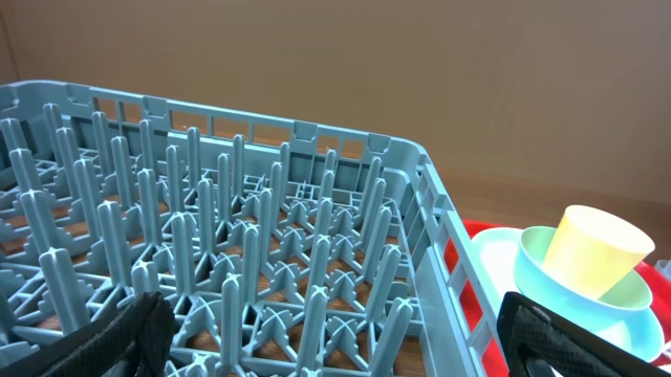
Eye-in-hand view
What is the depth value of point (105, 268)? [cm]

~29.2 centimeters

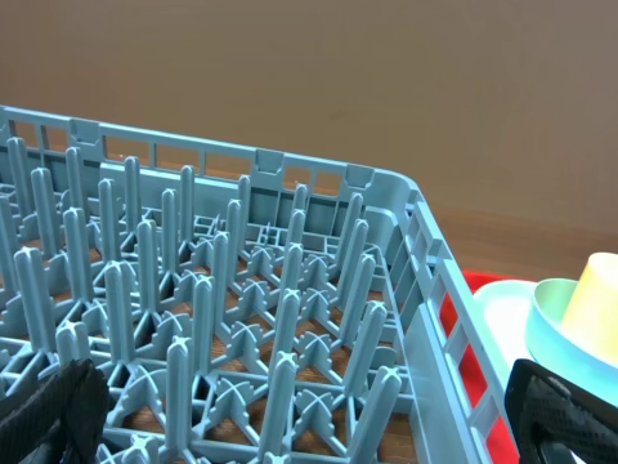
What is the depth value of point (227, 195)? [cm]

~44.9 centimeters

